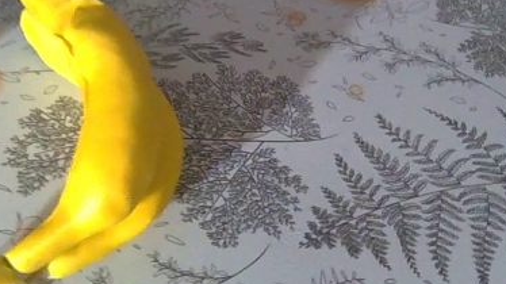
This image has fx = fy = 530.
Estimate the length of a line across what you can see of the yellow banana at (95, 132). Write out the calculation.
Real size ≈ 11.3 cm
Endpoints: (93, 261), (99, 0)
Apparent size = √((99 − 93)² + (261 − 0)²) = 261 px
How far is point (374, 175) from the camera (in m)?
0.262
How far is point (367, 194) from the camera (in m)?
0.255
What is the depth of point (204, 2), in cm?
33.8
